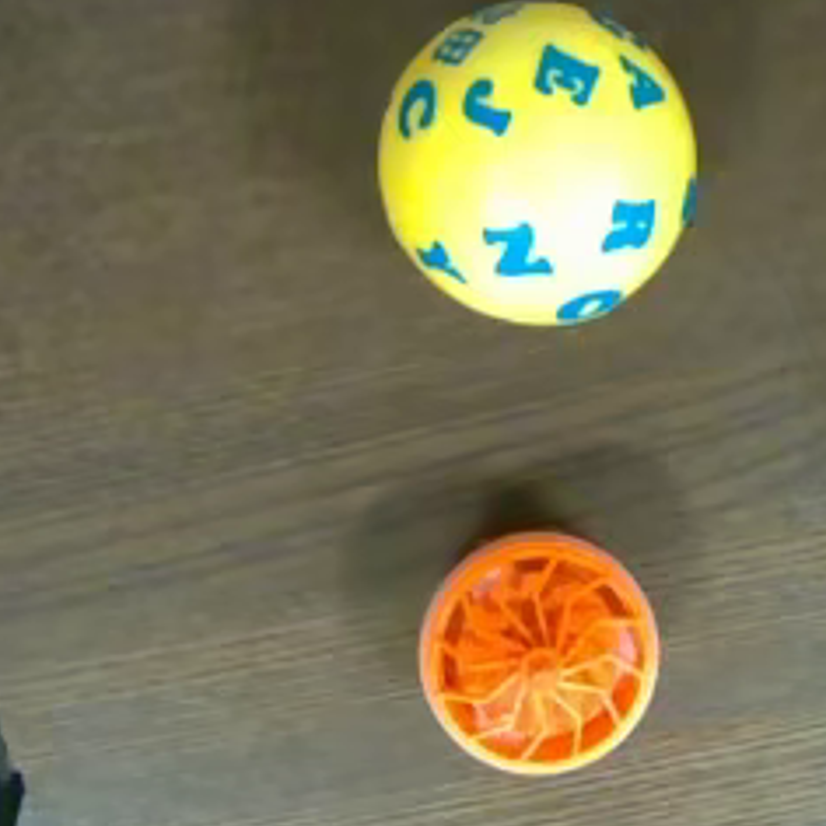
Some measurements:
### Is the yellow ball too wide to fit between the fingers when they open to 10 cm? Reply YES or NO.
NO

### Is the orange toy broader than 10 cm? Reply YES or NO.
NO

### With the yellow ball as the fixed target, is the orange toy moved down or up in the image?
Up

